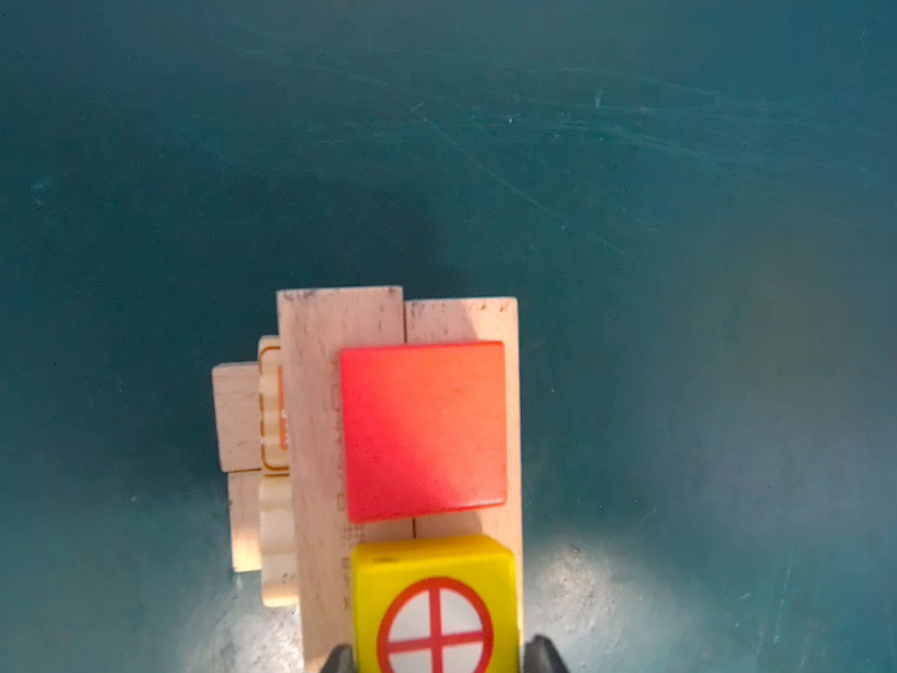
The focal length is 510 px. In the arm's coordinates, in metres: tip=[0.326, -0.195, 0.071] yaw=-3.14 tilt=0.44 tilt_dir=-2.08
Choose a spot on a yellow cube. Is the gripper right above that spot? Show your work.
Yellow cube: at (434, 589)
Going straight down, the gripper lands at: (432, 664)
Error right in the image ≈ 0.000 m
Error up in the image ≈ 0.014 m
Image right, in the arm's axes = (cos(yaw), sin(yaw)) = (cos(-3.14), sin(-3.14)) = (-1.000, -0.002)
Image up, in the arm's axes = (-sin(yaw), cos(yaw)) = (0.002, -1.000)
Move = error right × image right + error up × image up = 0.000 × (-1.000, -0.002) + 0.014 × (0.002, -1.000) = (0.000, -0.014) m
Target = tip + move = (0.326, -0.195) + (0.000, -0.014) = (0.326, -0.209) m
Distance to move = √(0.000² + (-0.014)²) = 0.014 m
Lined up (within 0.02 m)? 0.014 < 0.02, so yes
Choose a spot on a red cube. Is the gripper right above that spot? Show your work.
Red cube: at (424, 398)
Going straight down, the gripper lands at: (432, 664)
Error right in the image ≈ 0.000 m
Error up in the image ≈ 0.045 m
Image right, in the arm's axes = (cos(yaw), sin(yaw)) = (cos(-3.14), sin(-3.14)) = (-1.000, -0.002)
Image up, in the arm's axes = (-sin(yaw), cos(yaw)) = (0.002, -1.000)
Move = error right × image right + error up × image up = 0.000 × (-1.000, -0.002) + 0.045 × (0.002, -1.000) = (0.000, -0.045) m
Target = tip + move = (0.326, -0.195) + (0.000, -0.045) = (0.326, -0.240) m
Distance to move = √(0.000² + (-0.045)²) = 0.045 m
Lined up (within 0.02 m)? 0.045 ≥ 0.02, so no
